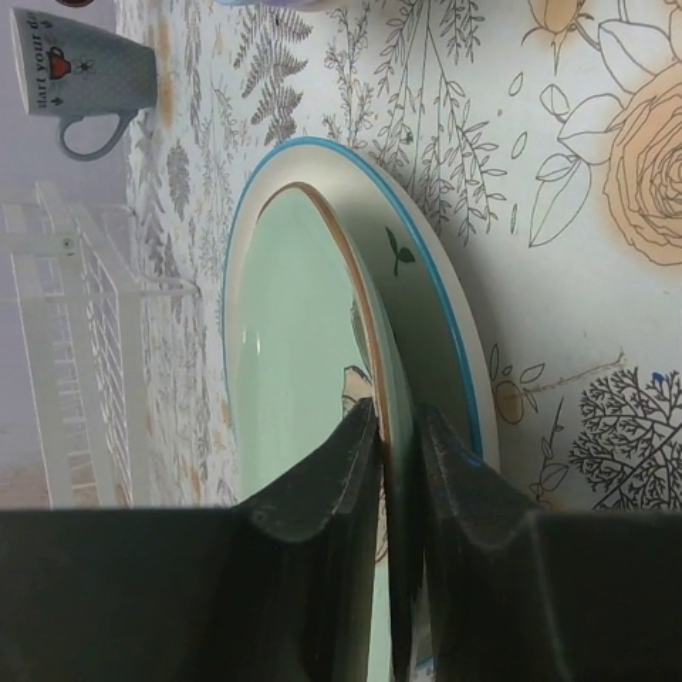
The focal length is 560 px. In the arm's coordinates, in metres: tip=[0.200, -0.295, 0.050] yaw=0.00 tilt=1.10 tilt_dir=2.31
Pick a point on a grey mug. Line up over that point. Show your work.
Grey mug: pixel (80, 70)
Going straight down, the gripper lands at: (488, 395)
Error right in the picture: about -0.352 m
Error up in the picture: about 0.173 m
Picture right, in the arm's axes = (cos(yaw), sin(yaw)) = (cos(0.00), sin(0.00)) = (1.000, 0.000)
Picture up, in the arm's axes = (-sin(yaw), cos(yaw)) = (0.000, 1.000)
Move = error right * picture right + error up * picture up = -0.352 * (1.000, 0.000) + 0.173 * (0.000, 1.000) = (-0.352, 0.173) m
Target = tip + move = (0.200, -0.295) + (-0.352, 0.173) = (-0.152, -0.122) m
Length of the move = sqrt((-0.352)^2 + 0.173^2) = 0.392 m
Lined up to begin with (within 0.02 m)? 0.392 >= 0.02, so no
